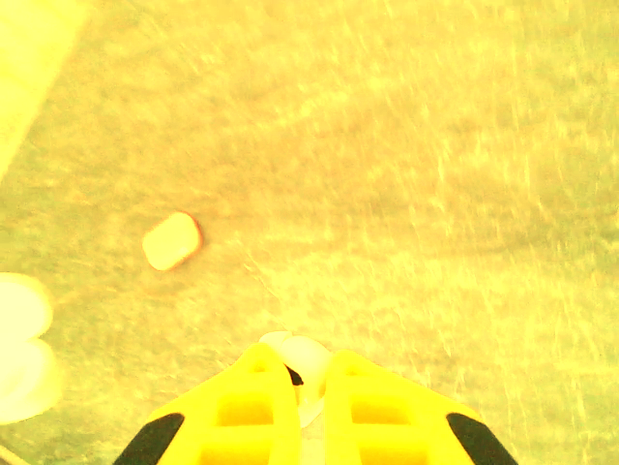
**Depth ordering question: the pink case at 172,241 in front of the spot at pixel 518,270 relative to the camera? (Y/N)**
N

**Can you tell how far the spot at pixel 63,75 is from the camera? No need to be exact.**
approximately 577 mm

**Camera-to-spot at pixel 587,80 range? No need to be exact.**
approximately 324 mm

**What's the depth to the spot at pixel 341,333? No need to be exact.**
approximately 321 mm

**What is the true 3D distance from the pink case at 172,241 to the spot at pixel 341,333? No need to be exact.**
approximately 195 mm

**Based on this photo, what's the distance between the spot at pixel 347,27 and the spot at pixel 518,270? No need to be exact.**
approximately 319 mm

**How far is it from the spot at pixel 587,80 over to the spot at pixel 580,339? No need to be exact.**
approximately 220 mm

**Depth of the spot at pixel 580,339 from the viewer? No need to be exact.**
approximately 267 mm

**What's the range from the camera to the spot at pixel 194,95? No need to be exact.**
approximately 470 mm

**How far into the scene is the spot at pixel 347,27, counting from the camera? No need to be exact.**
approximately 428 mm

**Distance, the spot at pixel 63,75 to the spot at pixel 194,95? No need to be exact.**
approximately 269 mm

